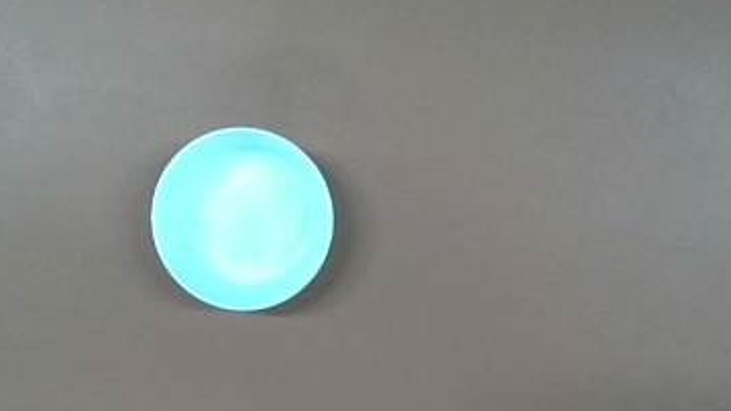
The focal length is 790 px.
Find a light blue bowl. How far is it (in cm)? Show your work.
Location: (243, 216)
Edge pixels: (177, 154), (307, 283)
Size in pixels = √((307 - 177)² + (283 - 154)²) = 183 px
Actual size ≈ 12.2 cm
Distance = focal length · actual size / size in pixels = 790 · 12.2 / 183 = 52.7 cm
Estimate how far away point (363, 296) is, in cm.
56.5
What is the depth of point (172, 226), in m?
0.54
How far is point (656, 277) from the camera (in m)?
0.55
